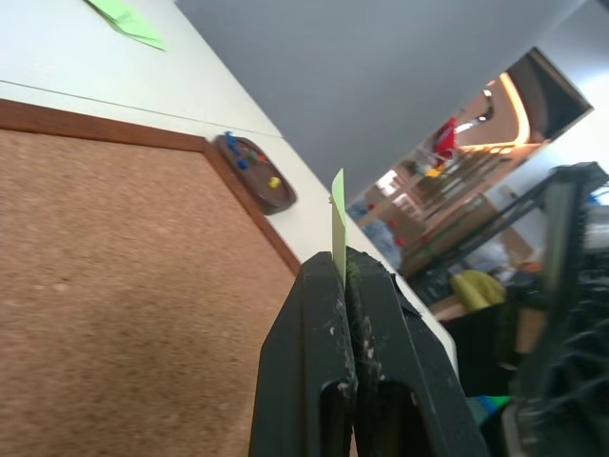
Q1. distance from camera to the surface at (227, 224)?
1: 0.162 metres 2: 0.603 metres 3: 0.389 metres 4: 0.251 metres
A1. 4: 0.251 metres

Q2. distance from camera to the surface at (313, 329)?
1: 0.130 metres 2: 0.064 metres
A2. 2: 0.064 metres

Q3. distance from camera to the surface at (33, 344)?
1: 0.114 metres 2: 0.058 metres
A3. 1: 0.114 metres

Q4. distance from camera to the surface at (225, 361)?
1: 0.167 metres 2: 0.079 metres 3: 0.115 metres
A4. 1: 0.167 metres

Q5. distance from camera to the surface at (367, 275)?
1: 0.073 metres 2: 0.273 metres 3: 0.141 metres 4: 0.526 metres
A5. 1: 0.073 metres

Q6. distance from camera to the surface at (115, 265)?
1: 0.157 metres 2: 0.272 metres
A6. 1: 0.157 metres

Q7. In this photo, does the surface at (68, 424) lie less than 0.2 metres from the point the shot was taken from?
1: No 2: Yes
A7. 2: Yes

